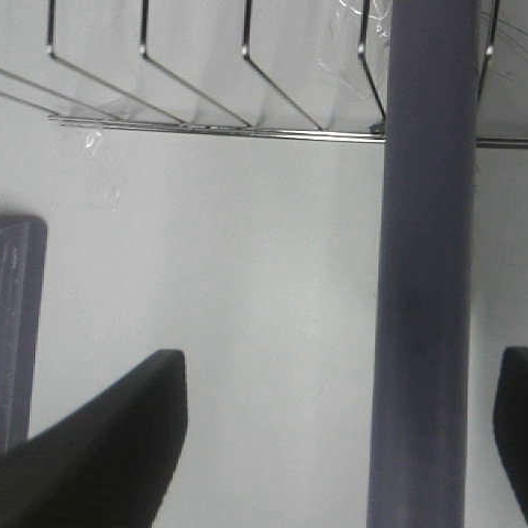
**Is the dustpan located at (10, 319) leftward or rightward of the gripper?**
left

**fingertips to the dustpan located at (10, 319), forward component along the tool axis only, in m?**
0.191 m

